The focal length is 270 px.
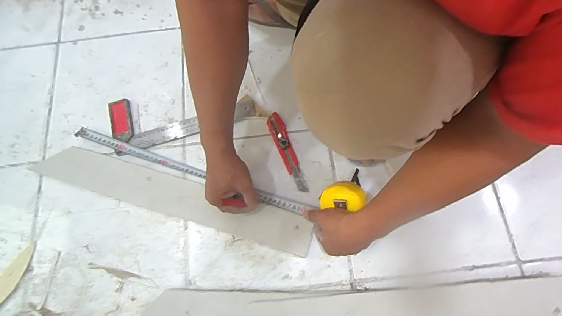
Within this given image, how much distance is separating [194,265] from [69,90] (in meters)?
0.470

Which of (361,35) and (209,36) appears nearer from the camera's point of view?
(361,35)

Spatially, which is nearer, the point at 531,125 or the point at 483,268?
the point at 531,125

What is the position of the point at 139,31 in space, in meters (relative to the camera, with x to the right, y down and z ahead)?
(-0.336, -0.300, 0.644)

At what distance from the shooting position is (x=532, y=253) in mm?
485

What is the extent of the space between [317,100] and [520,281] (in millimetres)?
510

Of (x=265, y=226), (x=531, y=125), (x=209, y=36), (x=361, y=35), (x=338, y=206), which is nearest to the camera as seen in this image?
(x=361, y=35)

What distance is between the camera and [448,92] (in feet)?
0.659

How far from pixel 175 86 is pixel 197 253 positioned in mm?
359

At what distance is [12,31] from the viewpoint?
0.640 m

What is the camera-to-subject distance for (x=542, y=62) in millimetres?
192

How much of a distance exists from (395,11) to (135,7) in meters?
0.693

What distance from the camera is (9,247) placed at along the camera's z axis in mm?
518

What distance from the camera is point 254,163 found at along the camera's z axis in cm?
55.3

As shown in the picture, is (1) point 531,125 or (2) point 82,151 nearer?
(1) point 531,125

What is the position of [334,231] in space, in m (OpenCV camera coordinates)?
(0.082, 0.111, 0.414)

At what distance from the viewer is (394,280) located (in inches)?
18.84

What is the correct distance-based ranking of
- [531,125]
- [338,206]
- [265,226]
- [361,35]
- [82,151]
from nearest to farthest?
[361,35] → [531,125] → [338,206] → [265,226] → [82,151]

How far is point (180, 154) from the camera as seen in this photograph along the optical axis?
0.558m

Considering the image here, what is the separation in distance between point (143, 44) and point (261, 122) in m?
0.343

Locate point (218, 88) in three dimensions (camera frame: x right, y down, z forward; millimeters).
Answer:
(-88, -97, 382)

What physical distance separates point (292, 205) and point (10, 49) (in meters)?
0.736

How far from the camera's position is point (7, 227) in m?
0.527
